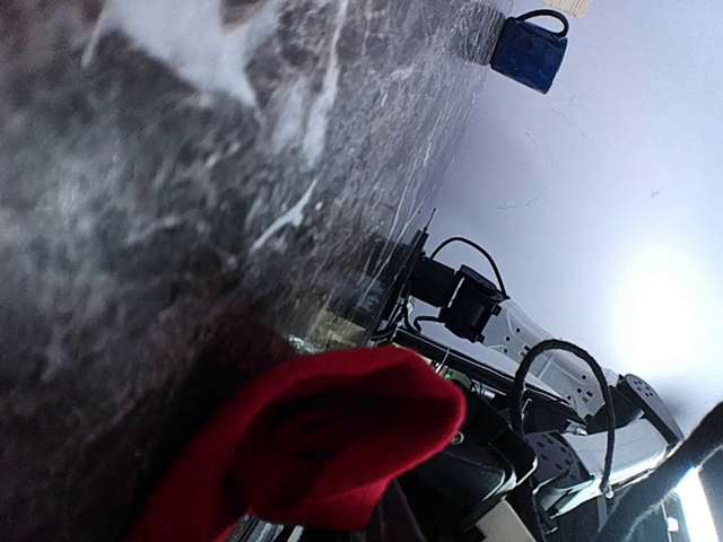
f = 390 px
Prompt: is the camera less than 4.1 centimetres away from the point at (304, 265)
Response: no

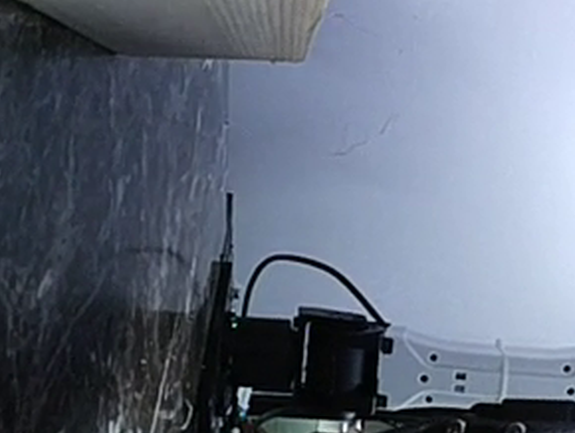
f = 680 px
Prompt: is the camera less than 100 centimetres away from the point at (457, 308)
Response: yes

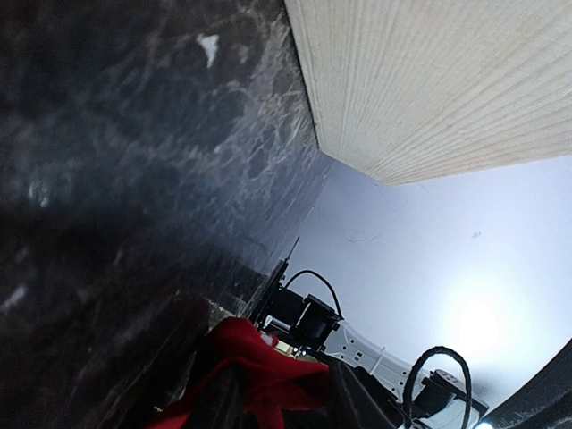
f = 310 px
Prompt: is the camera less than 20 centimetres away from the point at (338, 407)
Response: yes

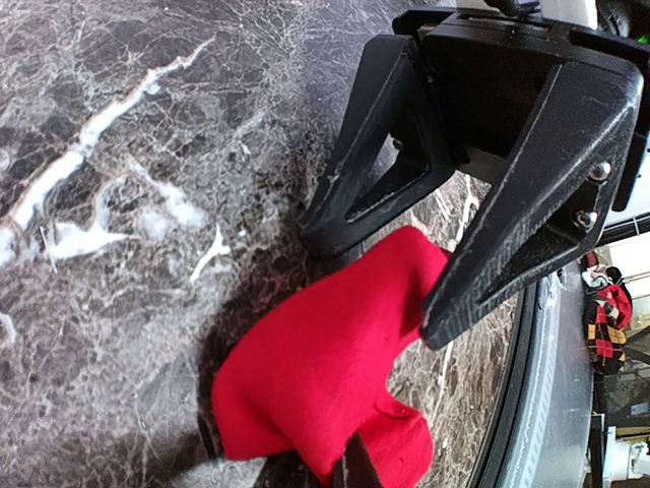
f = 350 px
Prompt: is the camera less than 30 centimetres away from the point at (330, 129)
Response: yes

